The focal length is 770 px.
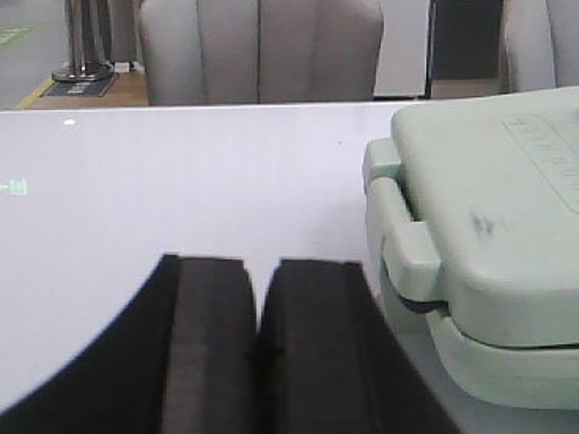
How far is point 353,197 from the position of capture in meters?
0.676

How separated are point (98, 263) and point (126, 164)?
200 mm

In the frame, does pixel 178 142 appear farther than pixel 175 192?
Yes

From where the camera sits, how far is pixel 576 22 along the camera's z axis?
55.02 inches

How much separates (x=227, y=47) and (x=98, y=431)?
162.6cm

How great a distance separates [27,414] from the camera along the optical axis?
0.249ft

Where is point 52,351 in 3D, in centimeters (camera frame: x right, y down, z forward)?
(-14.2, 8.0, 47.3)

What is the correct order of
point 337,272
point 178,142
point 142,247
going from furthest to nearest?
point 178,142 → point 142,247 → point 337,272

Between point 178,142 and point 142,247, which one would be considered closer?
point 142,247

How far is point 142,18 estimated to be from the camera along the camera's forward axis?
1.528m

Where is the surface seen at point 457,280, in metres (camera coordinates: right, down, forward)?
(0.079, 0.030, 0.376)

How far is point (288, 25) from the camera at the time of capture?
1632 millimetres

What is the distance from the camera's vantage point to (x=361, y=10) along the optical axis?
152.3 cm

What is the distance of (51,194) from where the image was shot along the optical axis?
26.97 inches

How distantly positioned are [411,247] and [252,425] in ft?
1.103

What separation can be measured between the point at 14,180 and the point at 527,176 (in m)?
0.474

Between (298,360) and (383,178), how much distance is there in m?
0.423

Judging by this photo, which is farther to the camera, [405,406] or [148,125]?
[148,125]

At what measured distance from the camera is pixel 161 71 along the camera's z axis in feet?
5.139

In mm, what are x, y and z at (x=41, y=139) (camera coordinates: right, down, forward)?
(-265, -83, 819)

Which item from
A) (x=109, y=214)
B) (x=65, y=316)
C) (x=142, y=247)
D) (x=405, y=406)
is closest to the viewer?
(x=405, y=406)

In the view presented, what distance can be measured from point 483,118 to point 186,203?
0.266m

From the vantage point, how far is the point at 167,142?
0.807 m
